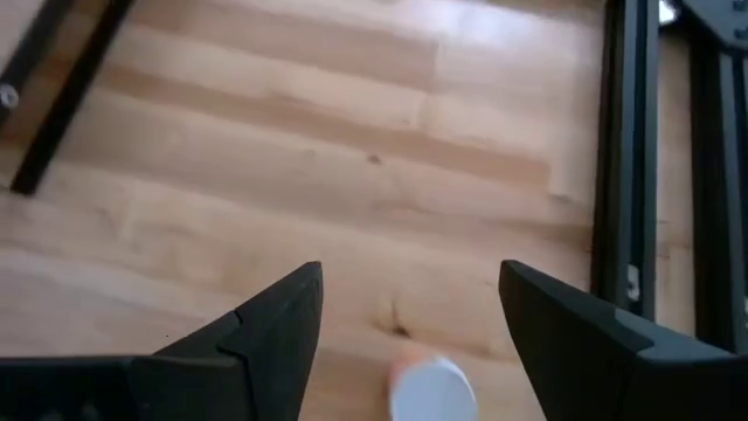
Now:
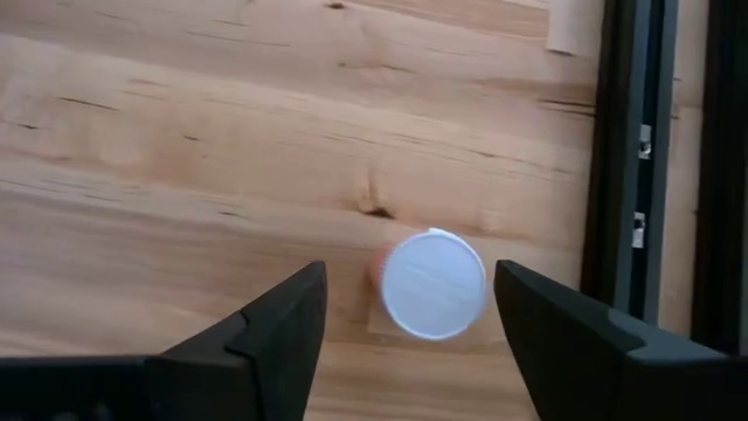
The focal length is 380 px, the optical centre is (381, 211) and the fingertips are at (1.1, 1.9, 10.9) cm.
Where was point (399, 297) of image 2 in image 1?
[408, 403]
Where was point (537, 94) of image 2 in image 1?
[539, 232]
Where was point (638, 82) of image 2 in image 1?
[625, 225]
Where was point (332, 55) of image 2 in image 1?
[369, 198]
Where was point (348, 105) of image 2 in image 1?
[379, 239]
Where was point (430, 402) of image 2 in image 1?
out of view
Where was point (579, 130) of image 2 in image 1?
[577, 264]
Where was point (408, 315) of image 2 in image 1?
out of view
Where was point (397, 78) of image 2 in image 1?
[420, 218]
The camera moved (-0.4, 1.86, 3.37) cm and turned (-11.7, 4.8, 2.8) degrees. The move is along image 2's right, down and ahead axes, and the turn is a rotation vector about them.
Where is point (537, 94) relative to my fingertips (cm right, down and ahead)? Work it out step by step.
Match in image 1: (539, 232)
Lens distortion: small
Without the rotation = (539, 232) rotated by (11.7, -4.8, -2.8) degrees = (503, 148)
Parallax in y = 148 - 94 = 54 px
Pixels from centre = 148 - 211 = -63 px
Depth = (focal length * move down - pixels from centre * move ahead) / parallax = (380 * 1.86 - (-63) * 3.37) / 54 = (706.8 - (-212.31)) / 54 = 919.11 / 54 = 17.0 cm
Right of the camera = (x - centre x) * depth / focal length = (537 - 381) * 17.0 / 380 = 7.0 cm
Down from the camera = (y - centre y) * depth / focal length = (94 - 211) * 17.0 / 380 = -5.2 cm
From the fingertips = (right, down, depth) - fingertips = (7.0, -5.2, 17.0) - (1.1, 1.9, 10.9) = (5.9, -7.1, 6.1) cm
Is that point where the fingertips would close? no
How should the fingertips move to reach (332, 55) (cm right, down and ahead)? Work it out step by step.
Match in image 1: (369, 198)
Lens distortion: small
Without the rotation = (369, 198) rotated by (11.7, -4.8, -2.8) degrees = (333, 120)
Parallax in y = 120 - 55 = 65 px
Pixels from centre = 120 - 211 = -91 px
Depth = (focal length * move down - pixels from centre * move ahead) / parallax = (380 * 1.86 - (-91) * 3.37) / 65 = (706.8 - (-306.67)) / 65 = 1013.47 / 65 = 15.6 cm
Right of the camera = (x - centre x) * depth / focal length = (332 - 381) * 15.6 / 380 = -2.0 cm
Down from the camera = (y - centre y) * depth / focal length = (55 - 211) * 15.6 / 380 = -6.4 cm
From the fingertips = (right, down, depth) - fingertips = (-2.0, -6.4, 15.6) - (1.1, 1.9, 10.9) = (-3.1, -8.3, 4.7) cm
Is that point where the fingertips would close? no
